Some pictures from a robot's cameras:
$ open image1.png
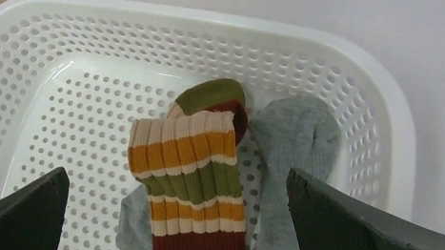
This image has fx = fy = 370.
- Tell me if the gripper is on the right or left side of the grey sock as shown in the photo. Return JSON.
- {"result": "right"}
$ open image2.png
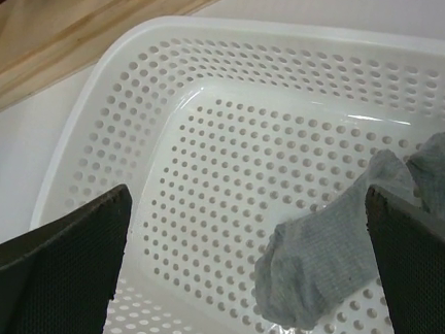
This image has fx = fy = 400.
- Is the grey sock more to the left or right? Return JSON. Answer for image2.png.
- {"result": "right"}
